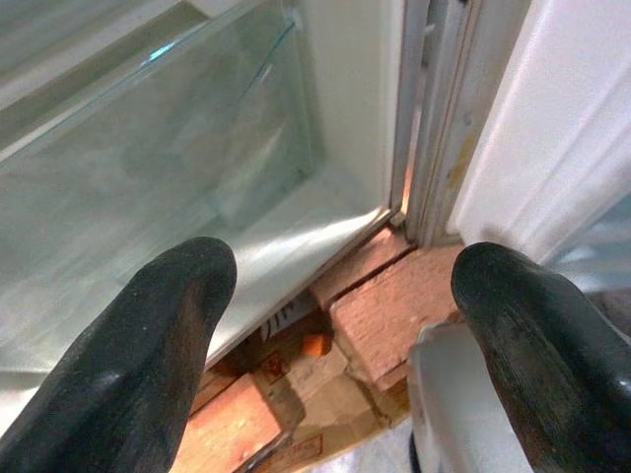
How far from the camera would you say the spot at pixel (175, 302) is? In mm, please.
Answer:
That's 67 millimeters.
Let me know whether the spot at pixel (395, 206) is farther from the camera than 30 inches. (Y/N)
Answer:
N.
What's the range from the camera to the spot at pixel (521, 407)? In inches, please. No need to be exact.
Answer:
Its depth is about 3 inches.
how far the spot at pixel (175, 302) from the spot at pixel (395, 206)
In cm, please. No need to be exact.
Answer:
Looks like 37 centimeters.
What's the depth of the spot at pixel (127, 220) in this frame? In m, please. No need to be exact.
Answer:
0.33 meters from the camera.
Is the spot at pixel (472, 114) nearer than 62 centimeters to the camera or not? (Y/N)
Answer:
Y.
